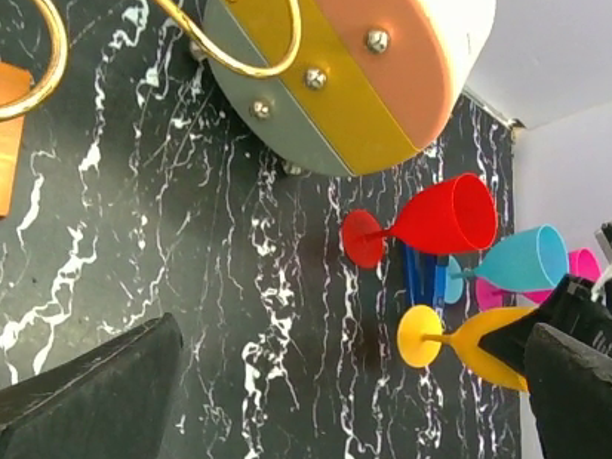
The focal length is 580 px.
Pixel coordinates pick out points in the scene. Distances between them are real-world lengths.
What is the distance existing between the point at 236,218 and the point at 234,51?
162 millimetres

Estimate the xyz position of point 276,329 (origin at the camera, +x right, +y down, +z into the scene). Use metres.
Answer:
(-0.030, 0.104, 0.604)

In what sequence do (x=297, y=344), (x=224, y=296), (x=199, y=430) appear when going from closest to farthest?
1. (x=199, y=430)
2. (x=224, y=296)
3. (x=297, y=344)

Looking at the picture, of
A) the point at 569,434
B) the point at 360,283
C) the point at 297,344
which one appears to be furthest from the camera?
the point at 360,283

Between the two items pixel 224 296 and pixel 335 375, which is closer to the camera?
pixel 224 296

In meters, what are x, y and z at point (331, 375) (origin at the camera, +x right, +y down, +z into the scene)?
(0.028, 0.162, 0.639)

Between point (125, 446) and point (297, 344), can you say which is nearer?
point (125, 446)

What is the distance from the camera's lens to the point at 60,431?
0.09 m

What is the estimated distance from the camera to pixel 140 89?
0.56 metres

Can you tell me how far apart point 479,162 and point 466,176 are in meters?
0.38

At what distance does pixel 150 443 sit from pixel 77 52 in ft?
1.56

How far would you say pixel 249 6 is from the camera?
1.696ft

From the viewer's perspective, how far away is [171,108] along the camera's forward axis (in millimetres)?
580

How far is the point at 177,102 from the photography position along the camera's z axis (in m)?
0.59

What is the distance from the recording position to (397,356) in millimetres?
720

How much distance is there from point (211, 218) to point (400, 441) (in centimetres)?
35.7

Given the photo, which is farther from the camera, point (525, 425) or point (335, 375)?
point (525, 425)

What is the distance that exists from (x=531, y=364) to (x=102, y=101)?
48.4 centimetres

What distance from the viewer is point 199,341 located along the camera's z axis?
1.783 feet

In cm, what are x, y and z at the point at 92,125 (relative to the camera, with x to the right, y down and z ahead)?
(-18.4, -9.0, 52.3)

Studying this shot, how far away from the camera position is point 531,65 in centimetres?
94.4

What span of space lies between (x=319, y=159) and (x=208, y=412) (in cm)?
26.9

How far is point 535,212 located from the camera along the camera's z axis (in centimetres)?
103.7
